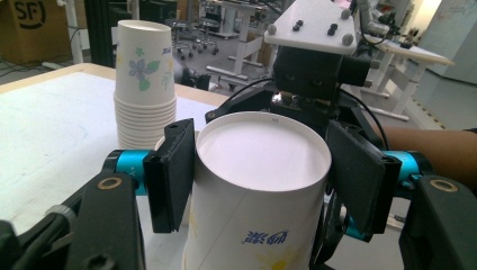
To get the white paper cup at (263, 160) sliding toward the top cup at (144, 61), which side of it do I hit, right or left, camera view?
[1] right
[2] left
[1]

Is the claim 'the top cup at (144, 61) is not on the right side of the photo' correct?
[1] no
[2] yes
[2]

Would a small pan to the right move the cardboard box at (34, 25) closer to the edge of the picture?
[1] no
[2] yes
[2]

